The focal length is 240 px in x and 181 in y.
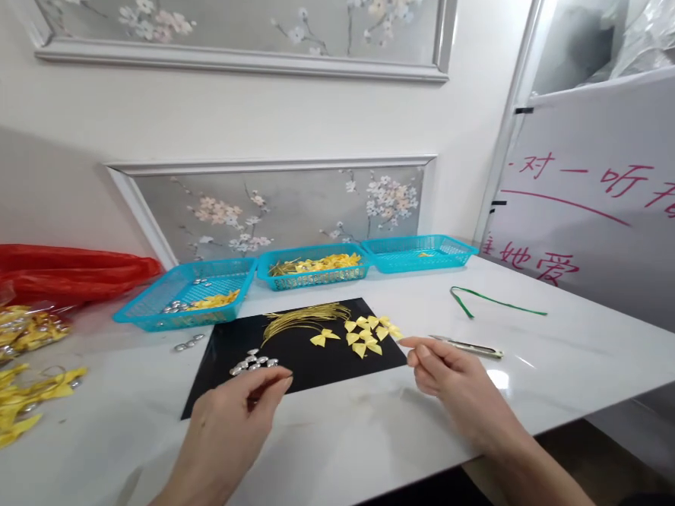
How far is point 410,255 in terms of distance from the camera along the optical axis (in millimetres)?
719

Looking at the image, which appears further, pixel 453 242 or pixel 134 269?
pixel 453 242

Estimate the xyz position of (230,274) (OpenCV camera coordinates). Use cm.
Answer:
(-29.6, 7.8, 67.9)

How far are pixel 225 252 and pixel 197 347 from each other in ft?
1.168

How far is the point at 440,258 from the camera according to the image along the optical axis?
70.3 centimetres

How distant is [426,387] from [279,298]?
0.366 meters

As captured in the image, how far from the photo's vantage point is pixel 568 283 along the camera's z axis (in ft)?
2.115

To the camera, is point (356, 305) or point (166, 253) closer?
point (356, 305)

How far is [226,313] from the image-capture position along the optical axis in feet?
1.467

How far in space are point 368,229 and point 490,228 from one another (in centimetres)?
43.5

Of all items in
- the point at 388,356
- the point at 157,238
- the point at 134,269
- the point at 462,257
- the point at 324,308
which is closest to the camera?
the point at 388,356

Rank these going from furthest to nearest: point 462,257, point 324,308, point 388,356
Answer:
point 462,257 > point 324,308 > point 388,356

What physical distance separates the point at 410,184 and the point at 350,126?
0.833ft

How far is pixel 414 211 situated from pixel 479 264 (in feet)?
0.919

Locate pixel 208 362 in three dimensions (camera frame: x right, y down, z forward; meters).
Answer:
(-0.195, 0.221, 0.365)

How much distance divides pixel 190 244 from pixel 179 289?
0.153 meters

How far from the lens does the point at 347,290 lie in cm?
55.3

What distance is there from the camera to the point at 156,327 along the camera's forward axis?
1.477 feet

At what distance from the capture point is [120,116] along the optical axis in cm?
48.8

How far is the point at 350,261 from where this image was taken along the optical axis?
0.652 meters

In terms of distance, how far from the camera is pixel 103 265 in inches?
20.64

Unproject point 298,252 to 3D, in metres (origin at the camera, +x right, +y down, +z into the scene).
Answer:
(-0.116, -0.003, 0.730)

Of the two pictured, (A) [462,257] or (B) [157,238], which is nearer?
(B) [157,238]
